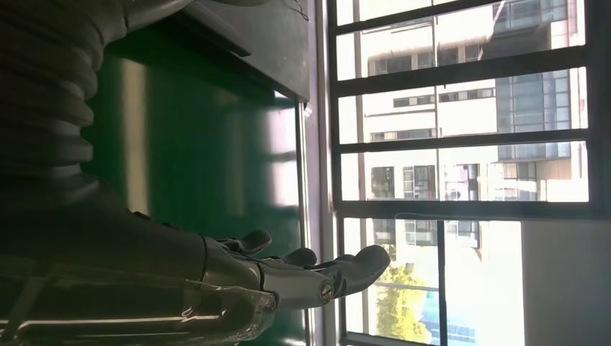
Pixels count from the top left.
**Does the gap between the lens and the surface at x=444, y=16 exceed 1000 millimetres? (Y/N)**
Y.

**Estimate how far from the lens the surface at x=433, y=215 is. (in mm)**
2438

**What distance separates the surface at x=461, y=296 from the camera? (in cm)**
237.7

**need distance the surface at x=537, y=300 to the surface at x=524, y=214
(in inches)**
22.3

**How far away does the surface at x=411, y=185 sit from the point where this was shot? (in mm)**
2525

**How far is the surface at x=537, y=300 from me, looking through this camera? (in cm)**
201.7

